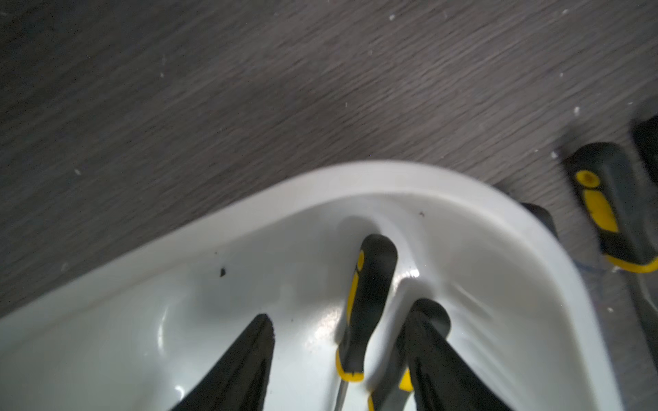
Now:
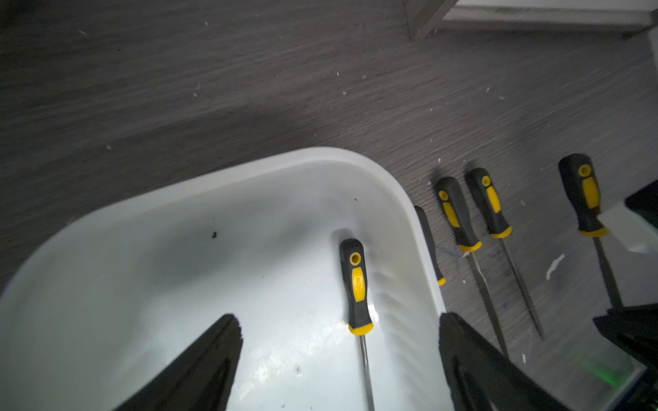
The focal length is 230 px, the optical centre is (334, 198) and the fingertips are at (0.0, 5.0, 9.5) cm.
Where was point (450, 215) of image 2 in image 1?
[599, 210]
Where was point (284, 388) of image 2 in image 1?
out of view
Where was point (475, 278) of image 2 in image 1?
[635, 306]
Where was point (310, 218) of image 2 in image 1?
[352, 242]
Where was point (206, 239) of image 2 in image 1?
[214, 278]
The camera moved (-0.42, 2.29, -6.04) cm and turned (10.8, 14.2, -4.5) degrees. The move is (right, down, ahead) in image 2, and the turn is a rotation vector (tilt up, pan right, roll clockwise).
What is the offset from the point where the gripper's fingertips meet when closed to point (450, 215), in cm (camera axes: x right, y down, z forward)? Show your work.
Match in image 1: (599, 210)
Lens distortion: small
Corrected for the turn = (599, 210) rotated by (-10.8, -14.2, 4.5) degrees = (497, 263)
Shift in y = 263 - 215 = 48 px
Pixels from centre = 263 - 198 = 65 px
Depth = (focal length × move down - pixels from centre × move ahead) / shift = (230 × 2.29 - 65 × (-6.04)) / 48 = (526.7 - (-392.6)) / 48 = 919.3 / 48 = 19.2 cm
Right of the camera = (x - centre x) × depth / focal length = (450 - 334) × 19.2 / 230 = 9.7 cm
Down from the camera = (y - centre y) × depth / focal length = (215 - 198) × 19.2 / 230 = 1.4 cm
Offset = (right, down, depth) - fingertips = (9.7, 1.4, 19.2) - (0.0, 5.0, 9.5) = (9.7, -3.6, 9.7) cm
Is that point where the fingertips would close? no
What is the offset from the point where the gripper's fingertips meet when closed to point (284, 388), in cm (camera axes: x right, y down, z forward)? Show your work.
Match in image 1: out of view, so can't triangulate
Depth by eye ≈ 14.8 cm
Right of the camera ≈ -3.3 cm
Down from the camera ≈ 11.5 cm
Offset = (right, down, depth) - fingertips = (-3.3, 11.5, 14.8) - (0.0, 5.0, 9.5) = (-3.3, 6.5, 5.3) cm
Is that point where the fingertips would close? no
